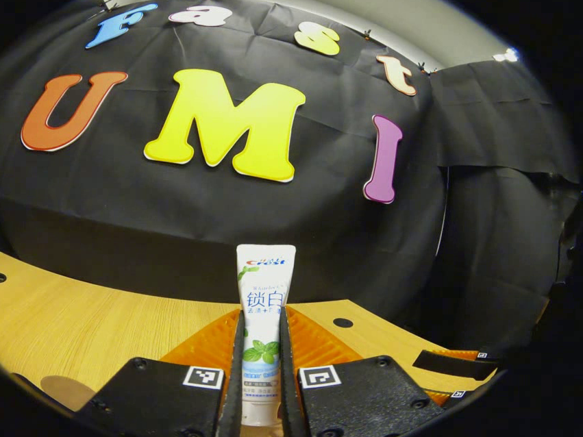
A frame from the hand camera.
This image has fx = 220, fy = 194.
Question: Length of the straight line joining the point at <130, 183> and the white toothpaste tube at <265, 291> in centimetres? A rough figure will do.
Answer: The point at <130, 183> and the white toothpaste tube at <265, 291> are 38 centimetres apart.

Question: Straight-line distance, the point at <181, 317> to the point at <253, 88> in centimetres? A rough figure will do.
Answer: The straight-line distance between the point at <181, 317> and the point at <253, 88> is 59 centimetres.

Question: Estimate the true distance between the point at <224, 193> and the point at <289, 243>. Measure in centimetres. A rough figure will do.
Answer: From the point at <224, 193> to the point at <289, 243> it is 19 centimetres.

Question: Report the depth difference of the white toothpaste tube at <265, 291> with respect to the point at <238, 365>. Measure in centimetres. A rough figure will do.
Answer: Depth-wise, the white toothpaste tube at <265, 291> exceeds the point at <238, 365> by 7 centimetres.

